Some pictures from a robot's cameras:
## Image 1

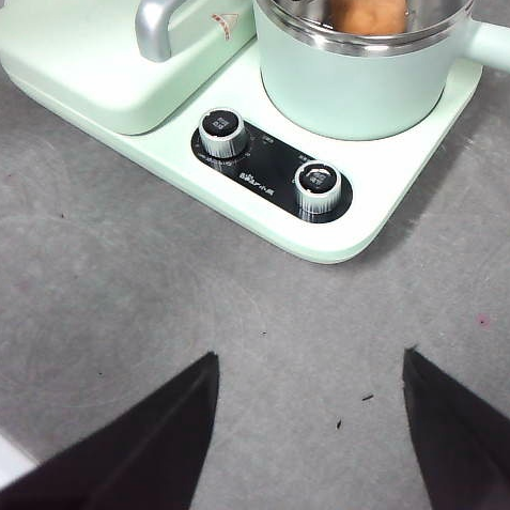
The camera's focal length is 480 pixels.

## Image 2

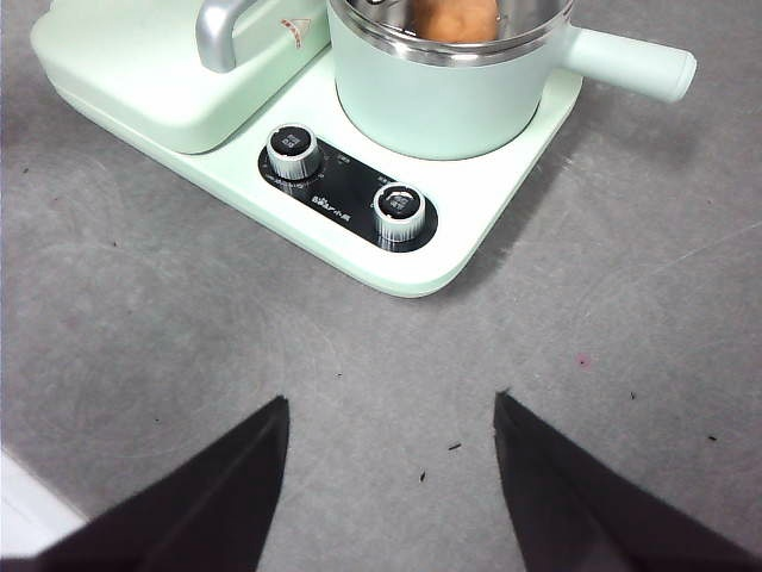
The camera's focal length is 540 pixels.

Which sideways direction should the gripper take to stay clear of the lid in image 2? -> right
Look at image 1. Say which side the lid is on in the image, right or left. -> left
